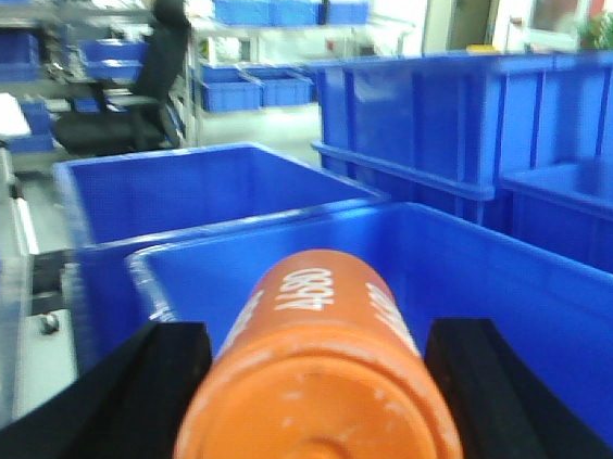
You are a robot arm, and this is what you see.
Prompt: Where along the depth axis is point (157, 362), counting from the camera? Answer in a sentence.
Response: The estimated depth of point (157, 362) from the camera is 0.101 meters.

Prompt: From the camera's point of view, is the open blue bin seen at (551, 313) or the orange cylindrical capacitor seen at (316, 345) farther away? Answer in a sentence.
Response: Between the orange cylindrical capacitor seen at (316, 345) and the open blue bin seen at (551, 313), the one lying at greater depth is the open blue bin.

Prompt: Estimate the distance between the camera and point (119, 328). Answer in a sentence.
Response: The picture puts point (119, 328) at a depth of 0.580 meters.

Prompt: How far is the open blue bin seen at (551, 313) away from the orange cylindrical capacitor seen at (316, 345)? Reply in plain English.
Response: Straight-line distance, the open blue bin seen at (551, 313) to the orange cylindrical capacitor seen at (316, 345): 0.430 meters.

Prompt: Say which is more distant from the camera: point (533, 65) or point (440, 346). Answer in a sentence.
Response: Of point (533, 65) and point (440, 346), the one with the larger depth is point (533, 65).

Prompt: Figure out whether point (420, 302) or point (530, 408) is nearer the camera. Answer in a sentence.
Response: Weighing point (530, 408) against point (420, 302) for camera distance, the nearer is point (530, 408).

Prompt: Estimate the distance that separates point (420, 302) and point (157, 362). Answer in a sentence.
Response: Taking depth into account, point (420, 302) and point (157, 362) are 0.544 meters apart.

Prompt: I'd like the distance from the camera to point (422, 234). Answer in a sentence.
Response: Looking through the camera, point (422, 234) is about 0.602 meters away.

